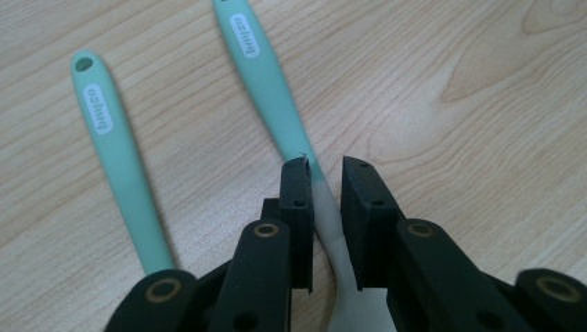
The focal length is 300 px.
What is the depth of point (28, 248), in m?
0.111
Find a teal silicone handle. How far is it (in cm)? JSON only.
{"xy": [98, 100], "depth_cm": 12.1}
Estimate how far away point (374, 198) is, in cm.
7.6
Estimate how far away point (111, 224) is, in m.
0.114
